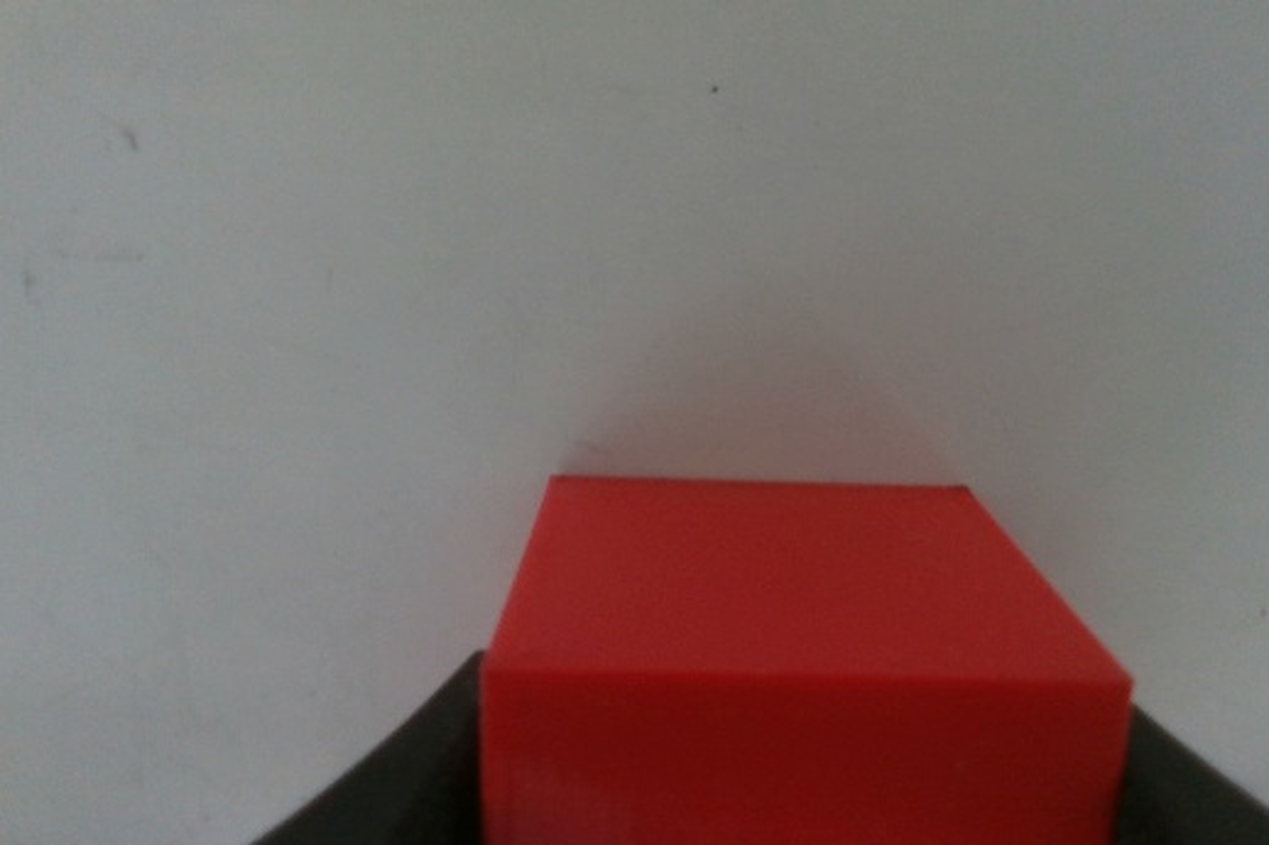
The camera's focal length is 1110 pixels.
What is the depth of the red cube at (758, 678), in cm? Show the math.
Physical span ~ 5.3 cm
Edge pixels: (481, 678), (1128, 678)
Span in the image = 1128 - 481 = 647 px
Distance from the camera = focal length * physical span / span in the image = 1110 * 5.3 / 647 = 9.1 cm
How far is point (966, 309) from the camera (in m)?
0.13
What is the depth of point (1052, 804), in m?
0.09
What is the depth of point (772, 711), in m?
0.09
